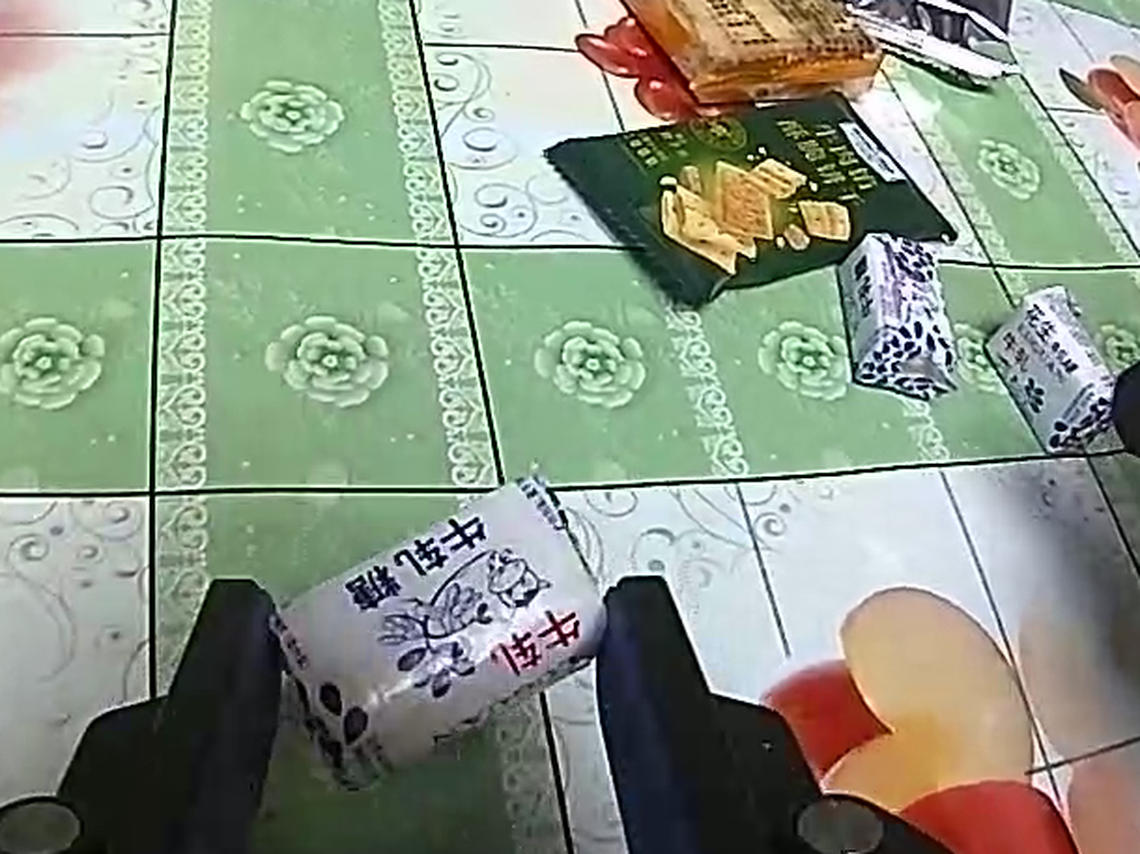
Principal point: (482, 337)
Give the white nougat candy's coordinates in the camera frame, in inches, with axes x right, y down, z forward. (0.0, 1.3, 4.4)
